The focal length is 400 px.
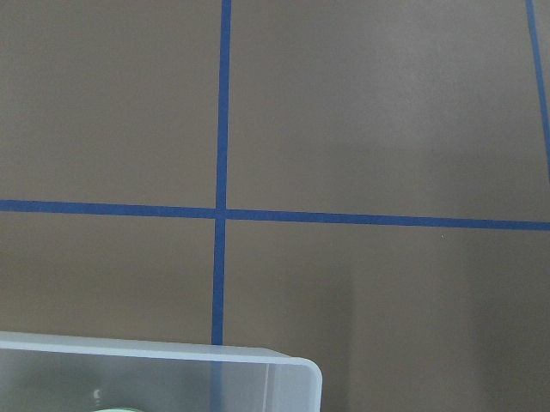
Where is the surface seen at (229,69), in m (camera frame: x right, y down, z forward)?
(-0.048, -0.143, 0.411)

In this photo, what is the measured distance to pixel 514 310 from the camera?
1.442 ft

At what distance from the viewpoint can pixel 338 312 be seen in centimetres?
39.4

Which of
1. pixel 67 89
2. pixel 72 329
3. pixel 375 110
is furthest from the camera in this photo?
pixel 375 110

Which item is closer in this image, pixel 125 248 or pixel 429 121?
pixel 125 248

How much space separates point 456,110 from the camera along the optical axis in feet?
1.530

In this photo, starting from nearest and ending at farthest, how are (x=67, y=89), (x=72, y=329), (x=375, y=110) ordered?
(x=72, y=329) → (x=67, y=89) → (x=375, y=110)

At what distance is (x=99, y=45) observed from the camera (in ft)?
1.263

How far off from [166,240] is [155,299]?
0.054 meters

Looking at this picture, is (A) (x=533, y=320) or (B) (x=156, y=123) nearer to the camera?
(B) (x=156, y=123)

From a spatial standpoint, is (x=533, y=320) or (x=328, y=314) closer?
(x=328, y=314)

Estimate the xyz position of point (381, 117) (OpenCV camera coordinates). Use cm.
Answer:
(11.8, -10.1, 44.2)

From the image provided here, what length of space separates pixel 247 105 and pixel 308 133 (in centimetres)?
7.0

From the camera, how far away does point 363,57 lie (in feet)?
1.476

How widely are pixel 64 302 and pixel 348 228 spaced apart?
0.272m

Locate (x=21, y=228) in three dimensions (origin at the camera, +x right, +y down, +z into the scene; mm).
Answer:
(-219, 18, 343)

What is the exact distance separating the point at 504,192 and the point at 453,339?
0.181 metres

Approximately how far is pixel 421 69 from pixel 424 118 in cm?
5.9

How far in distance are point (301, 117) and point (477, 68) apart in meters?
0.239

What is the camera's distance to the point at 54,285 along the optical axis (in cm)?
34.1

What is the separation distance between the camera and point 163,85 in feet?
1.287

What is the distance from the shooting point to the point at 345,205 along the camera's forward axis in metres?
0.415

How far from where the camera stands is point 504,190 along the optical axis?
0.463 metres
